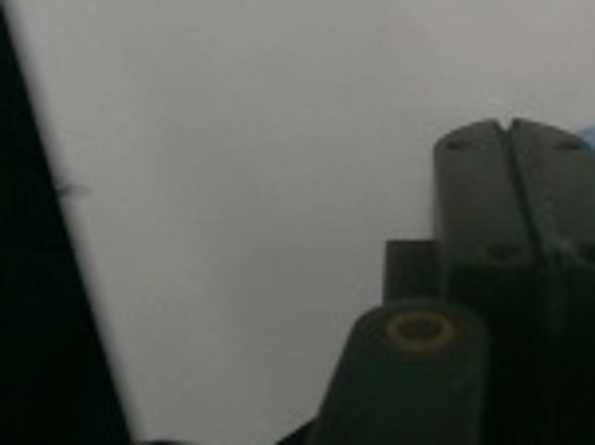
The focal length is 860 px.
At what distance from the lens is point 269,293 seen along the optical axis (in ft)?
0.400

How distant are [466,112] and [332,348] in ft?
0.120

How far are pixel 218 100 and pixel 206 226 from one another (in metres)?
0.019

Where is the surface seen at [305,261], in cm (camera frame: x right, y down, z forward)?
(0.2, 0.5, 12.1)

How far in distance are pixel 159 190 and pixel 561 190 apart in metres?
0.067

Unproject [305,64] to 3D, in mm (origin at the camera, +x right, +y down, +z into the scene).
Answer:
(2, -23, 125)

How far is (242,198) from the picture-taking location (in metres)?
0.126

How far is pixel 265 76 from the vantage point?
5.01 inches

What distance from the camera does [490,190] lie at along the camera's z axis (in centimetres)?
8.4

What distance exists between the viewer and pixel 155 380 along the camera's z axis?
0.416 feet

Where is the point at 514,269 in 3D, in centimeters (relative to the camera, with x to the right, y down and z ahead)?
(1.9, 0.4, 7.2)

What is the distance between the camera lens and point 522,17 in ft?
0.372

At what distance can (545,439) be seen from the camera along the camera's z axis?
74 mm

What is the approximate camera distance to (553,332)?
0.072 m

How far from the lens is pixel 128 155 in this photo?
134 millimetres
